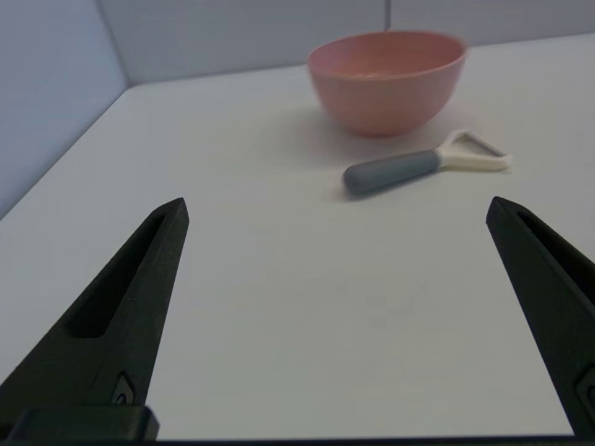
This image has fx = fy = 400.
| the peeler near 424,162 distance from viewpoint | 31.9 cm. |
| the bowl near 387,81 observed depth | 31.2 cm. |
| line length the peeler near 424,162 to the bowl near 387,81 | 7.0 cm. |
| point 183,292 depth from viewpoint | 26.3 cm. |
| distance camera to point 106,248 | 31.0 cm. |
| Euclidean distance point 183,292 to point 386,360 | 13.7 cm. |
